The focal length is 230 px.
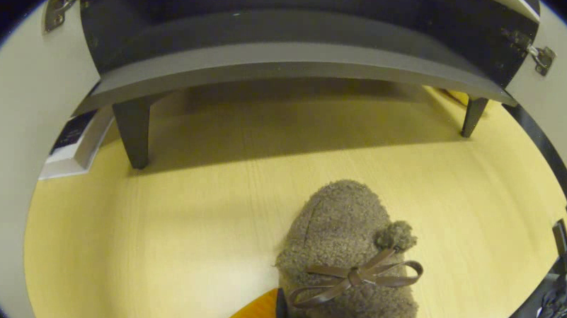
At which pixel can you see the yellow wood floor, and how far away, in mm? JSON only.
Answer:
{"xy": [173, 234], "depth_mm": 170}

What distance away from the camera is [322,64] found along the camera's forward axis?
151 mm

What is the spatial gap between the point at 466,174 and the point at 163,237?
360 millimetres

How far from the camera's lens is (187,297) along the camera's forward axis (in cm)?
13.3

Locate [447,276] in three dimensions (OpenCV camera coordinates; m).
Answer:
(0.154, 0.120, 0.142)

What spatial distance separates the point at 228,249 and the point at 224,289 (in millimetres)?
38

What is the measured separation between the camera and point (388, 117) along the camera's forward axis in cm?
29.4

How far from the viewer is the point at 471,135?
293mm

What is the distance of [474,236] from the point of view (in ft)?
0.55

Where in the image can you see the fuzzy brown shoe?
(351, 262)

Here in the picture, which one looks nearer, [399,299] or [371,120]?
[399,299]

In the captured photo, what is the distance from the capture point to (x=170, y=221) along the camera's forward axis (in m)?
0.18

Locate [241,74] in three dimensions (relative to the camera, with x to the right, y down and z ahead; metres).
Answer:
(-0.030, -0.068, 0.147)

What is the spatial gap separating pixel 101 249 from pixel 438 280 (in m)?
0.32

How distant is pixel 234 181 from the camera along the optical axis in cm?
21.2

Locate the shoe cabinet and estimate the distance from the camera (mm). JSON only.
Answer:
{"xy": [286, 61], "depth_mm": 146}

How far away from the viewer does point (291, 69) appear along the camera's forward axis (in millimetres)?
151

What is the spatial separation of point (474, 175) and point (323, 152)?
223 millimetres

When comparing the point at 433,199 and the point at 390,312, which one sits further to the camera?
the point at 433,199

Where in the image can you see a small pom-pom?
[396, 234]

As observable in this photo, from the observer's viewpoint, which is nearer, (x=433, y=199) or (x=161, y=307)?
(x=161, y=307)
